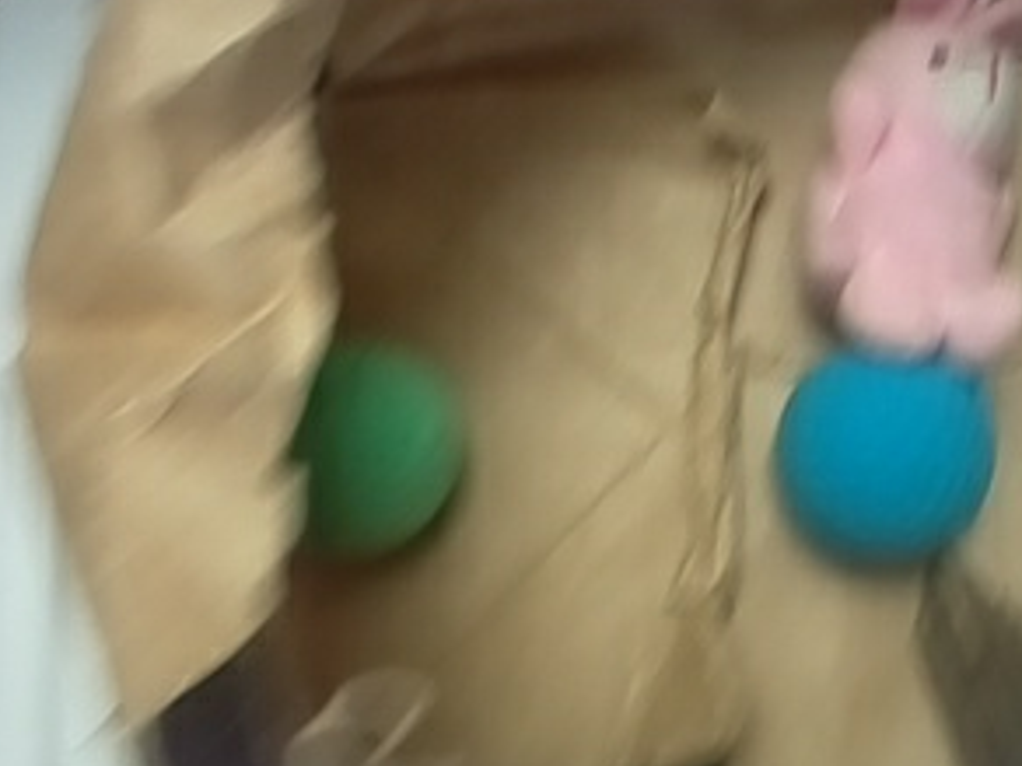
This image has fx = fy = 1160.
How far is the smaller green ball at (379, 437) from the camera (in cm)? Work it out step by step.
Actual size ≈ 4.0 cm
Edge pixels: (379, 344), (379, 557)
Size in the image = 557 − 344 = 213 px
Depth = focal length × actual size ÷ size in the image = 1160 × 4.0 ÷ 213 = 21.8 cm
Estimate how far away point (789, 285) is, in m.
0.239
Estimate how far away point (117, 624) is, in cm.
12.8
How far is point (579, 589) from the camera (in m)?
0.234
